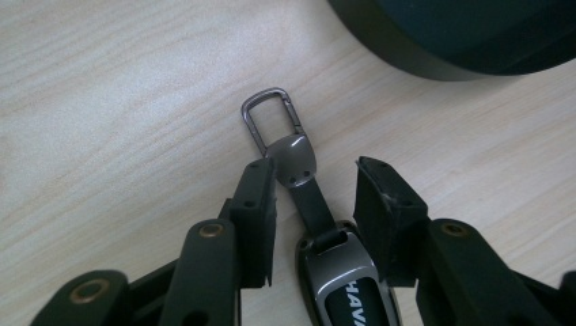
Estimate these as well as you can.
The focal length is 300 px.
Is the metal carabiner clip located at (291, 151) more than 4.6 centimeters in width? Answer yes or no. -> no
